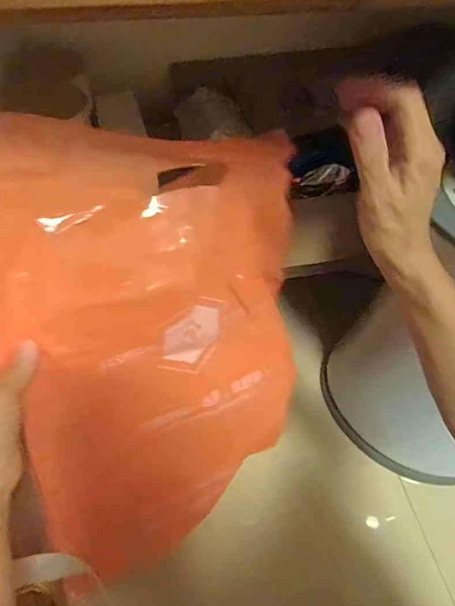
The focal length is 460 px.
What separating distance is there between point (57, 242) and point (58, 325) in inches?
2.64

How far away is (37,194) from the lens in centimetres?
32.6

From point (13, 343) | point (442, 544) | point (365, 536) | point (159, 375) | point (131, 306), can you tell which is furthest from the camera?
point (365, 536)

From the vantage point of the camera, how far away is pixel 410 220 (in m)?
0.321

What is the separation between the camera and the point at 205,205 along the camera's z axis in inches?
15.06

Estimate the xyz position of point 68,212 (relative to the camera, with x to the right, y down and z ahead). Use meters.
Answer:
(-0.119, -0.068, 0.341)

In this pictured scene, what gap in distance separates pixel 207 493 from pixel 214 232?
308 mm

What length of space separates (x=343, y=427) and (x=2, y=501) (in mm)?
571

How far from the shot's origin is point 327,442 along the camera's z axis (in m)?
0.765

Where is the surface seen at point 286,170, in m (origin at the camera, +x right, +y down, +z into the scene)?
(0.054, -0.123, 0.429)

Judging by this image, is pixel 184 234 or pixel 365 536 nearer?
pixel 184 234

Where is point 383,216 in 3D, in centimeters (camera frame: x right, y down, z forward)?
(10.4, -5.8, 31.4)

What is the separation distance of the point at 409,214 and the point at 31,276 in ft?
0.905

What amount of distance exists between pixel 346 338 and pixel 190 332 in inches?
15.59

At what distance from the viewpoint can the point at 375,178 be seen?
30.1 centimetres

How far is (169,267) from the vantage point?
39.0 cm

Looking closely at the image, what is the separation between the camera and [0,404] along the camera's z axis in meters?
0.322

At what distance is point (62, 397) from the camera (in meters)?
0.393

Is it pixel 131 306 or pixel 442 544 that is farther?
pixel 442 544

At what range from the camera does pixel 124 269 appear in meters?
0.375

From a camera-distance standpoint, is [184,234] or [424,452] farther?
[424,452]

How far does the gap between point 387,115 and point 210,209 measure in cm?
15.0

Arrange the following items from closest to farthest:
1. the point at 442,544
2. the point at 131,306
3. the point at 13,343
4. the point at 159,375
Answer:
the point at 13,343 → the point at 131,306 → the point at 159,375 → the point at 442,544
